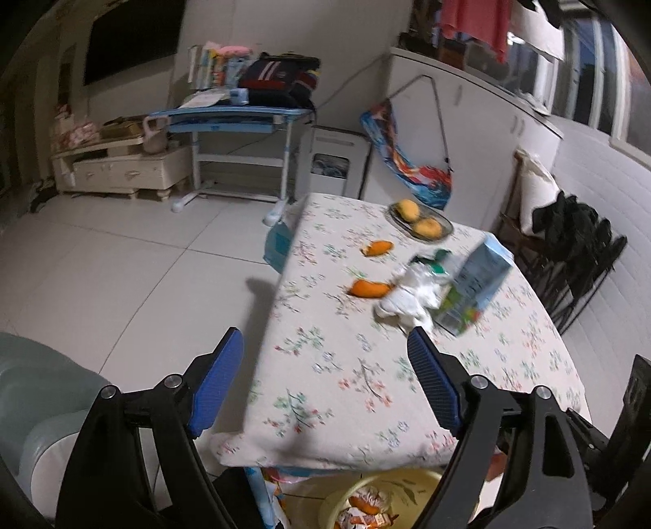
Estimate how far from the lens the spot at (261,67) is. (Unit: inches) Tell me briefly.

Around 33.0 inches.

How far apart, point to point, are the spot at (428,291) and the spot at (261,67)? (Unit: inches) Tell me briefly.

Close to 44.6 inches.

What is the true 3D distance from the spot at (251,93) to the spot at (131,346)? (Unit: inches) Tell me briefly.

Just about 42.1 inches.

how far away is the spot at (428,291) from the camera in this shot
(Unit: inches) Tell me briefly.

Estimated at 11.2 inches.

